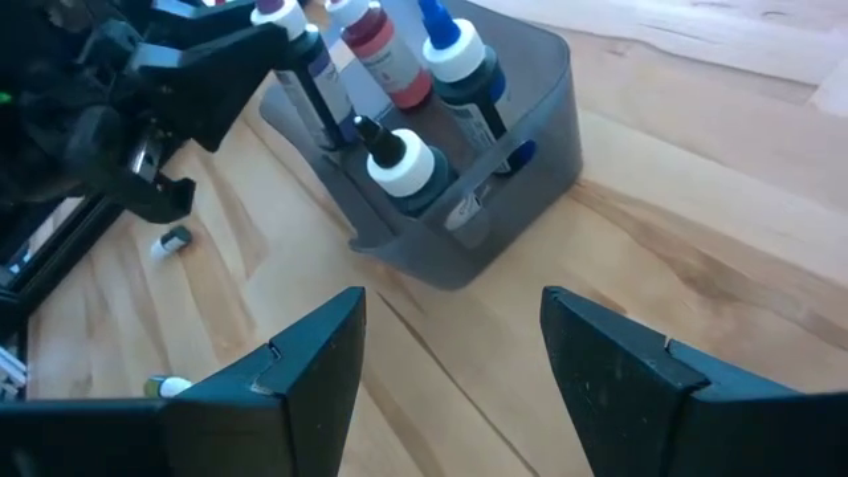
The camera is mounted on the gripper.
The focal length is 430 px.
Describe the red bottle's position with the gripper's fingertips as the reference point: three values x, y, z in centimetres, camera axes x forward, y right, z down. (16.0, -4.2, -14.2)
